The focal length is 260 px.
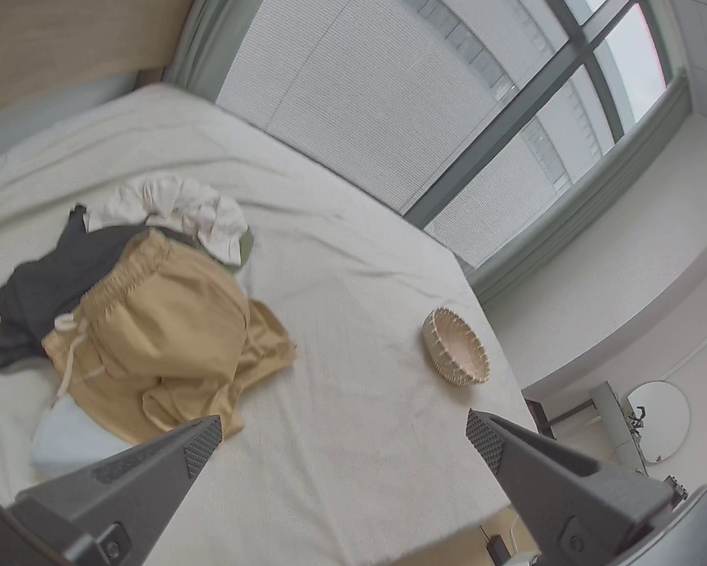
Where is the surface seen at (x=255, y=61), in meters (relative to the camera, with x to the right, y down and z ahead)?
(-0.442, -1.044, 0.964)

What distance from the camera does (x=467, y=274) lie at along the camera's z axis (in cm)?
204.5

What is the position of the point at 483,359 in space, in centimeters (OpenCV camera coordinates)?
(43.4, 25.2, 81.5)

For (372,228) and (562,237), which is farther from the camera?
(562,237)

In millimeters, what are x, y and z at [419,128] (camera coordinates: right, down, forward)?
(378, -864, 1339)

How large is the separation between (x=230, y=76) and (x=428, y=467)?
1.64m

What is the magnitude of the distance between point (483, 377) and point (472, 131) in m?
1.38

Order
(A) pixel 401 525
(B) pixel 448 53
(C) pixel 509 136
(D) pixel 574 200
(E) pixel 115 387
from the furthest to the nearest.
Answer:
(D) pixel 574 200 > (C) pixel 509 136 > (B) pixel 448 53 > (A) pixel 401 525 > (E) pixel 115 387

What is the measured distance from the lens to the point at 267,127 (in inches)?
46.89

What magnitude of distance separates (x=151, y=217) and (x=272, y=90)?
106.6cm

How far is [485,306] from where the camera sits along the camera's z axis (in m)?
2.11

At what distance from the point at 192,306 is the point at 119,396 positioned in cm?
14.4

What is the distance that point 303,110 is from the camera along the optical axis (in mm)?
1173

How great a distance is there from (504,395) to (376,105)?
1477 mm

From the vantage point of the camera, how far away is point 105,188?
0.38m

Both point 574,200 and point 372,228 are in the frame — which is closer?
point 372,228

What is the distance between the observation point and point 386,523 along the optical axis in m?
0.35

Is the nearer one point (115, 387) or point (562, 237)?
point (115, 387)

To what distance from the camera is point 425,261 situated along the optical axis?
130.1cm

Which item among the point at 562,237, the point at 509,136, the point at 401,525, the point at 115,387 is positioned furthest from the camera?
the point at 562,237

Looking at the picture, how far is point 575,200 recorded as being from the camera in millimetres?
1505

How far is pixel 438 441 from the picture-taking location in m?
0.55

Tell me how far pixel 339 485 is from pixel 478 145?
5.628 feet
